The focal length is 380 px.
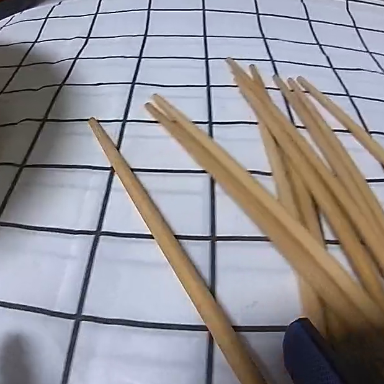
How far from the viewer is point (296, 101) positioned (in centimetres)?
21.9

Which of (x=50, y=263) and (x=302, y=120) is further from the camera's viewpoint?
(x=302, y=120)

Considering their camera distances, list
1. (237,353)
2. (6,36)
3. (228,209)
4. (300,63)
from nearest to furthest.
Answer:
(237,353), (228,209), (300,63), (6,36)

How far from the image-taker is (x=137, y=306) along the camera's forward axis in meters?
0.130

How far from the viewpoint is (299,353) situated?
0.330 feet

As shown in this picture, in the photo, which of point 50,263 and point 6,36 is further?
point 6,36

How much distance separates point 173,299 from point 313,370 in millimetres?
59

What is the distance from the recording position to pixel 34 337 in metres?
0.117

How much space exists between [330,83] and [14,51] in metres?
0.243

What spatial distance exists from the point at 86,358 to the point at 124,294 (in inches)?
1.10

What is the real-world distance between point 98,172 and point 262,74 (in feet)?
0.440

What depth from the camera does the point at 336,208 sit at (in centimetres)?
15.9

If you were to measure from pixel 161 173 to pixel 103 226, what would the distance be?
40 mm

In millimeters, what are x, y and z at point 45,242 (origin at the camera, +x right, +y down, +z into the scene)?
(-59, 21, 146)

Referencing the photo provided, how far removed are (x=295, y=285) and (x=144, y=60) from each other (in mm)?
188

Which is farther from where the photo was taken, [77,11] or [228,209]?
[77,11]

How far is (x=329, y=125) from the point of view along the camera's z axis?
0.682 feet

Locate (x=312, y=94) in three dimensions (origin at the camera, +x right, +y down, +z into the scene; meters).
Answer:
(0.078, -0.062, 0.229)

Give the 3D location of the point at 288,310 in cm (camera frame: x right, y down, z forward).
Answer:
(3.6, 4.2, 13.1)

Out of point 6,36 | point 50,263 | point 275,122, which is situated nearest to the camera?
point 50,263

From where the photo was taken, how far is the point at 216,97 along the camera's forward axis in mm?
223

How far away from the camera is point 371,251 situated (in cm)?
14.5

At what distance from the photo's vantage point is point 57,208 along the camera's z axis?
0.524 feet
